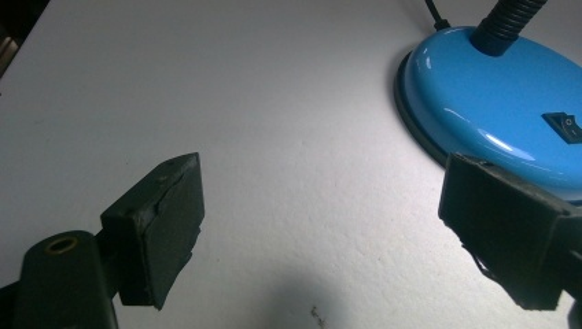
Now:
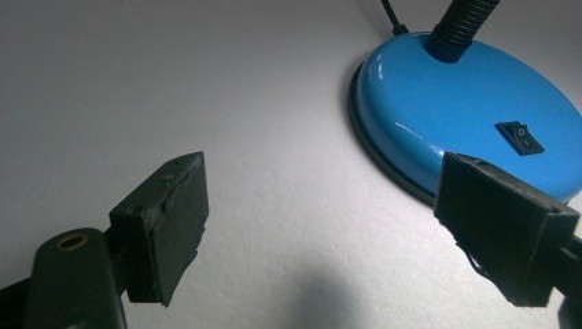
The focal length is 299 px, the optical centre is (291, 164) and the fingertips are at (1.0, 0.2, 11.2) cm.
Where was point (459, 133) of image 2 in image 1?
[506, 121]
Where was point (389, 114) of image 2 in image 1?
[437, 100]
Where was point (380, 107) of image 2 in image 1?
[429, 94]
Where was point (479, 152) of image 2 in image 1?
[526, 140]
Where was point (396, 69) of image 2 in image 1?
[442, 60]
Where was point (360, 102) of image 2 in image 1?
[407, 90]
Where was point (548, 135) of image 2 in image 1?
out of view
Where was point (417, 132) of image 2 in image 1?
[465, 116]
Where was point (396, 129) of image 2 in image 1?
[443, 113]
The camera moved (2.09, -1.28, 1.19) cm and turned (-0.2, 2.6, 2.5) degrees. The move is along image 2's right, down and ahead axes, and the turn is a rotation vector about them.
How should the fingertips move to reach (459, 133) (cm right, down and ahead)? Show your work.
In image 1: (506, 121)
Lens distortion: small
Without the rotation = (506, 121) rotated by (0.2, -2.6, -2.5) degrees = (484, 112)
Disparity in x = 484 - 459 = 25 px
Pixels from centre = 484 - 291 = 193 px
Depth = (focal length * move right - pixels from centre * move ahead) / disparity = (299 * 2.09 - 193 * 1.19) / 25 = (624.91 - 229.67) / 25 = 395.24 / 25 = 15.8 cm
Right of the camera = (x - centre x) * depth / focal length = (459 - 291) * 15.8 / 299 = 8.9 cm
Down from the camera = (y - centre y) * depth / focal length = (133 - 164) * 15.8 / 299 = -1.6 cm
From the fingertips = (right, down, depth) - fingertips = (8.9, -1.6, 15.8) - (1.0, 0.2, 11.2) = (7.9, -1.8, 4.6) cm
Would the fingertips close on that exact spot? no
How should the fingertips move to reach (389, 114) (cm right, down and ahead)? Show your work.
In image 1: (437, 100)
Lens distortion: small
Without the rotation = (437, 100) rotated by (0.2, -2.6, -2.5) degrees = (418, 94)
Disparity in x = 418 - 389 = 29 px
Pixels from centre = 418 - 291 = 127 px
Depth = (focal length * move right - pixels from centre * move ahead) / disparity = (299 * 2.09 - 127 * 1.19) / 29 = (624.91 - 151.13) / 29 = 473.78 / 29 = 16.3 cm
Right of the camera = (x - centre x) * depth / focal length = (389 - 291) * 16.3 / 299 = 5.3 cm
Down from the camera = (y - centre y) * depth / focal length = (114 - 164) * 16.3 / 299 = -2.7 cm
From the fingertips = (right, down, depth) - fingertips = (5.3, -2.7, 16.3) - (1.0, 0.2, 11.2) = (4.3, -2.9, 5.1) cm
Would the fingertips close on that exact spot? no
